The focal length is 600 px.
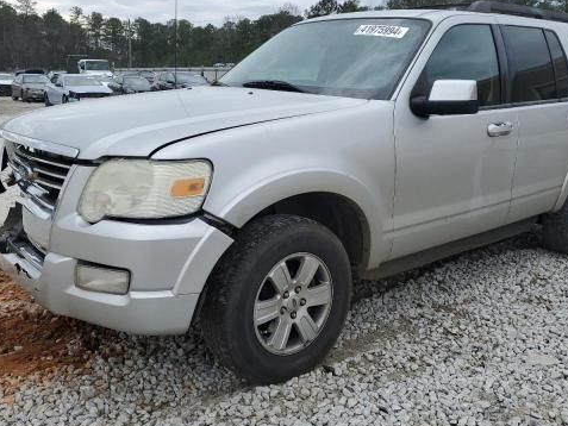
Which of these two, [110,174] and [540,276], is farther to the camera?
[540,276]

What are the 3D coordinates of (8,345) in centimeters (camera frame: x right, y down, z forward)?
(-147, 71, 330)

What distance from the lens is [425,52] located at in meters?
3.37

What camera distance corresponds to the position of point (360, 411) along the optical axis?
2703 mm

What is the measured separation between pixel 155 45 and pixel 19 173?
80418 mm

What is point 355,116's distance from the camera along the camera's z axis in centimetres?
300

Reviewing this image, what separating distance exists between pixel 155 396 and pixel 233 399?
0.38 metres

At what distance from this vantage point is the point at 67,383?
292 cm

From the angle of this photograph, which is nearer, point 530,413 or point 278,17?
point 530,413

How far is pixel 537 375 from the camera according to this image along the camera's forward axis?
118 inches

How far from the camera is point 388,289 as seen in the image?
4168 millimetres

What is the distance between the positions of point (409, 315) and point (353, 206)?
1.08 metres

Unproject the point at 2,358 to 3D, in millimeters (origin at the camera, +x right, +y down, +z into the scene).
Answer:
(-1435, 746, 3153)

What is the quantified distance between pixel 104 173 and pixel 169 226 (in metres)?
0.35

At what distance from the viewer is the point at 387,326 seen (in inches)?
142

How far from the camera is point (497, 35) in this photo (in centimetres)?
392

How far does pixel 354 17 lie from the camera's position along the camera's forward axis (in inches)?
156

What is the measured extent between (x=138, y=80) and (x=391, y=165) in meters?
25.7

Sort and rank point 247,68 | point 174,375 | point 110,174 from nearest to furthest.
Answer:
point 110,174, point 174,375, point 247,68

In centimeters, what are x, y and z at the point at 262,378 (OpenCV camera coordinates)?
(-10, 77, 280)

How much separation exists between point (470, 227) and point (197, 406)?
79.7 inches

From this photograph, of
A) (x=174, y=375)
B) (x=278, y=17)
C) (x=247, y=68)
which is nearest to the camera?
(x=174, y=375)

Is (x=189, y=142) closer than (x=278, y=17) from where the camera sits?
Yes
